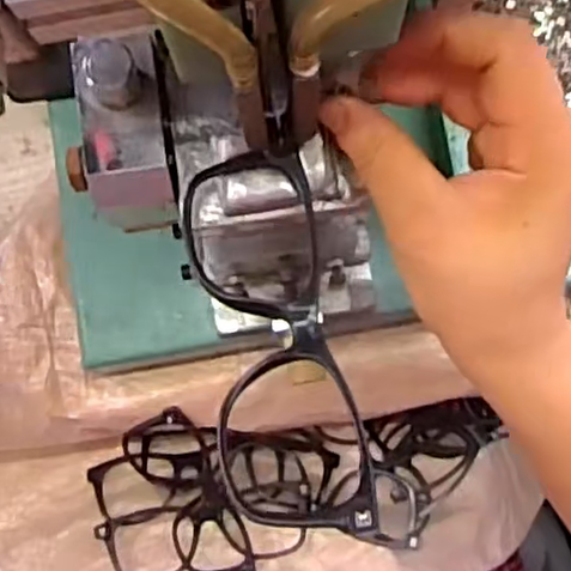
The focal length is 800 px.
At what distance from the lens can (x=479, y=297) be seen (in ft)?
0.910

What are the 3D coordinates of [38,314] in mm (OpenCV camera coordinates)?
(-144, 17, 464)

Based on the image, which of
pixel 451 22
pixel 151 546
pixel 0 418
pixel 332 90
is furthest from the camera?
pixel 151 546

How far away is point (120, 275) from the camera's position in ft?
1.408

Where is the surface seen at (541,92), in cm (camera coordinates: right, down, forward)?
(8.0, -6.0, 25.1)

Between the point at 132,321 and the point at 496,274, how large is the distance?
8.71 inches

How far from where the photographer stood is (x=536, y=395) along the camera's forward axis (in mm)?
303

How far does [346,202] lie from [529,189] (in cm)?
6.9

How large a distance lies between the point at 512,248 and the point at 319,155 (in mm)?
78

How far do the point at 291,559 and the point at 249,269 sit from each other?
237mm

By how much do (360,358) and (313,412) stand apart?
45 millimetres

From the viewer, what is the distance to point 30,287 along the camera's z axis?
18.33 inches

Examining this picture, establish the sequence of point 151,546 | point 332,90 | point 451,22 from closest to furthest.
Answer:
point 451,22 → point 332,90 → point 151,546

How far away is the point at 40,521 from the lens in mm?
556

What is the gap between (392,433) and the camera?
0.558 metres

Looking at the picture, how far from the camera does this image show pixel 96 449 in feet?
1.884

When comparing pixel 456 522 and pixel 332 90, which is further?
pixel 456 522

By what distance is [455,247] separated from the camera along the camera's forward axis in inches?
10.70

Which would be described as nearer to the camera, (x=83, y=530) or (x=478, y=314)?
(x=478, y=314)

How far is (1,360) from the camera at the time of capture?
18.04 inches

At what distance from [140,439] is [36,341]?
0.418 feet

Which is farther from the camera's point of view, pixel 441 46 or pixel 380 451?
pixel 380 451

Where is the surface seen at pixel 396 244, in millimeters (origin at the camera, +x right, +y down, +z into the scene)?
(39, -14, 278)
